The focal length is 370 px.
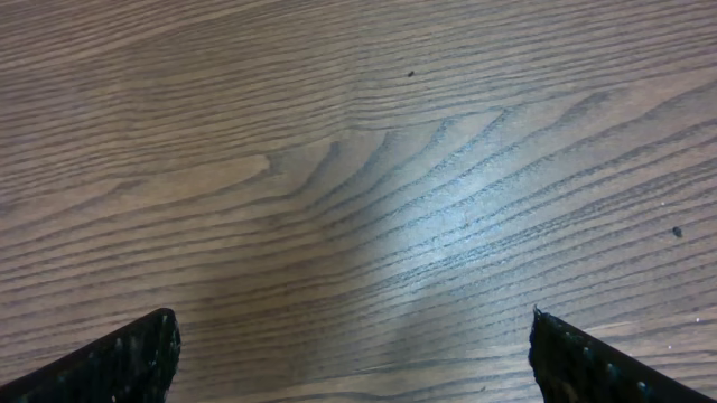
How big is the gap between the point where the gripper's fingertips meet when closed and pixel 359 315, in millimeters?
95

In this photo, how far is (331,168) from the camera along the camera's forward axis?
0.20 meters

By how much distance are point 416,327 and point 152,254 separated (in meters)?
0.15

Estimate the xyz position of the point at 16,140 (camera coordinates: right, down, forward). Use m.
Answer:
(-0.202, -0.036, 0.213)

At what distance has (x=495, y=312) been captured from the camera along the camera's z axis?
0.18 m

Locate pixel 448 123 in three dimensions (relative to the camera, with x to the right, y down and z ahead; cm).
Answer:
(4.8, -4.3, 19.8)

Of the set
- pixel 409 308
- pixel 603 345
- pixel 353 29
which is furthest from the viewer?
pixel 353 29

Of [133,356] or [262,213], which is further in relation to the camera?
[262,213]

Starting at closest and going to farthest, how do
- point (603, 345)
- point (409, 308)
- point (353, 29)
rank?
1. point (603, 345)
2. point (409, 308)
3. point (353, 29)

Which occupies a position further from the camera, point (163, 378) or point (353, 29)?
point (353, 29)

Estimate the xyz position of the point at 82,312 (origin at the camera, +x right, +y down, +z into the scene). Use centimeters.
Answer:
(-15.1, 6.0, 19.6)

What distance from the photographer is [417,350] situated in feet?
0.60

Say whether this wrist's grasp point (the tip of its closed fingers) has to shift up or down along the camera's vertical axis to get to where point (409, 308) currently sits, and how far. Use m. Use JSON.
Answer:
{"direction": "down", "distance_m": 0.021}

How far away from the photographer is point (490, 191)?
0.19 metres

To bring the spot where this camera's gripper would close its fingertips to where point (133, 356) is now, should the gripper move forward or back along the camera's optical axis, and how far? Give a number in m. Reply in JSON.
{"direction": "back", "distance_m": 0.019}

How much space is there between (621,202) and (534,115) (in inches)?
2.47

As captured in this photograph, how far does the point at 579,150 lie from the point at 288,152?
156 millimetres

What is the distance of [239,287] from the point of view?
193 millimetres

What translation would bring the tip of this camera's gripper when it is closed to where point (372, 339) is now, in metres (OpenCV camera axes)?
(0.008, 0.037, 0.090)

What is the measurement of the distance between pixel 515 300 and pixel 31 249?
0.27 meters

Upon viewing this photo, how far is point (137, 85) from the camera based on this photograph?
0.21 m

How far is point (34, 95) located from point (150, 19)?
83 millimetres

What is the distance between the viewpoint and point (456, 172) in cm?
19.4

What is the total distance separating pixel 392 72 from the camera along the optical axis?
0.670ft

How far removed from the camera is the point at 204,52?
21.3 centimetres

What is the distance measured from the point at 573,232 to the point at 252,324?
0.567ft
